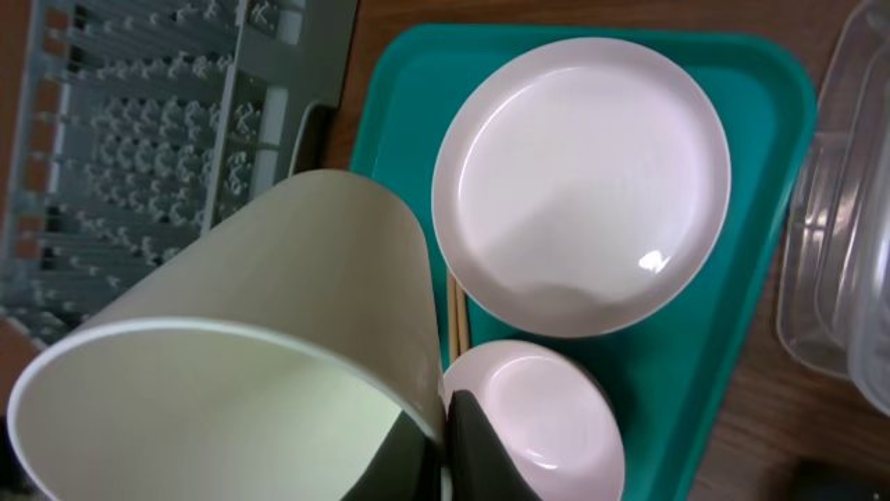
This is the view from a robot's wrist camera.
**What distance is there between the white plate located at (581, 176) and the teal tray located at (659, 363)? (in m) No need to be exact.**
0.12 m.

